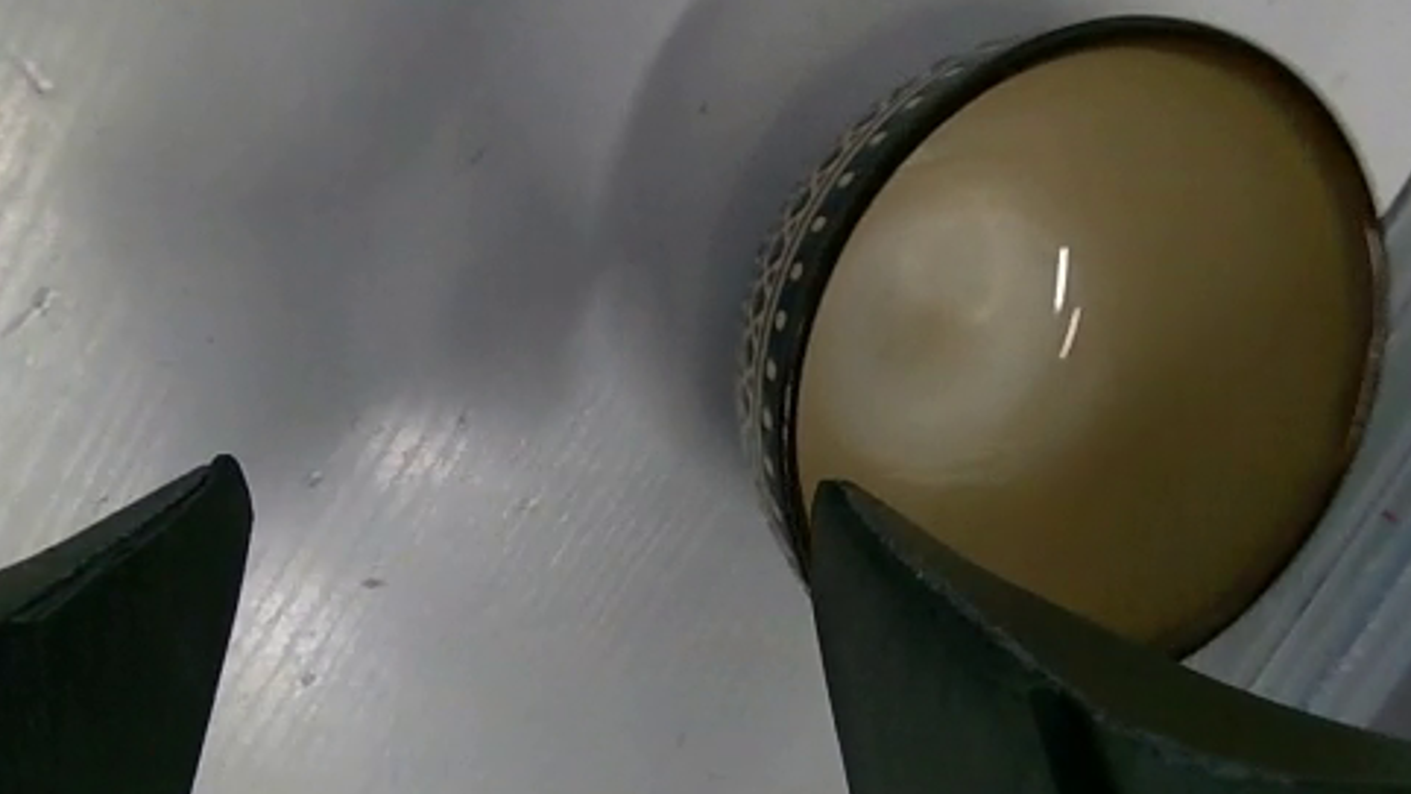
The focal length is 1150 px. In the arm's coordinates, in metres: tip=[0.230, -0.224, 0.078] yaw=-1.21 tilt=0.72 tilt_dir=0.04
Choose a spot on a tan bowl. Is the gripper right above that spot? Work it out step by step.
Tan bowl: at (1067, 306)
Spot straight below the gripper: (447, 388)
Gap right in the image ~ 0.122 m
Gap up in the image ~ 0.014 m
Image right, in the arm's axes = (cos(yaw), sin(yaw)) = (cos(-1.21), sin(-1.21)) = (0.353, -0.936)
Image up, in the arm's axes = (-sin(yaw), cos(yaw)) = (0.936, 0.353)
Move = gap right * image right + gap up * image up = 0.122 * (0.353, -0.936) + 0.014 * (0.936, 0.353) = (0.056, -0.109) m
Goal = tip + move = (0.230, -0.224) + (0.056, -0.109) = (0.286, -0.333) m
Length of the move = sqrt(0.056**2 + (-0.109)**2) = 0.123 m
Lined up (within 0.02 m)? 0.123 >= 0.02, so no
